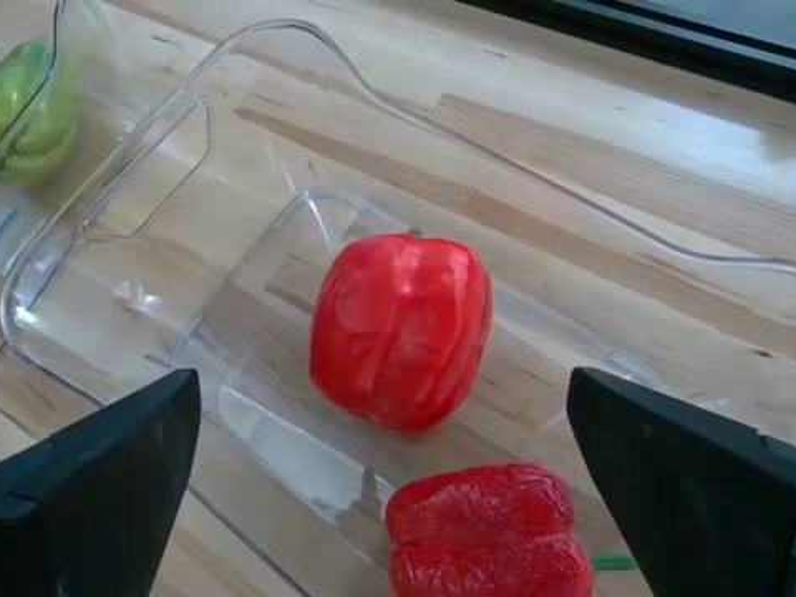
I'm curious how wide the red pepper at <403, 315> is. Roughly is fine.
7 cm

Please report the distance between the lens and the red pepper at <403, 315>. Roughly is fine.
21 cm

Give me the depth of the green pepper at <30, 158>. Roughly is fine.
30 cm

